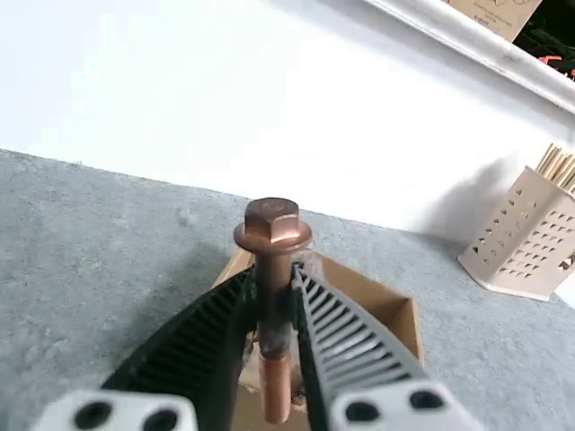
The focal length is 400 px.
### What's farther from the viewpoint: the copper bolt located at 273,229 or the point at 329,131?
The point at 329,131.

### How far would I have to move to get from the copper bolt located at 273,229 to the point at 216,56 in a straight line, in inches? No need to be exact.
Approx. 14 in.

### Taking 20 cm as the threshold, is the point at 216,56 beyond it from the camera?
Yes.

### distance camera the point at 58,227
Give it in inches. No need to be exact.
Approx. 14 in.

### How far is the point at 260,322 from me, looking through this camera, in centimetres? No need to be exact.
Approx. 13 cm.

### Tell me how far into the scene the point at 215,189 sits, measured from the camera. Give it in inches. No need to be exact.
Approx. 20 in.

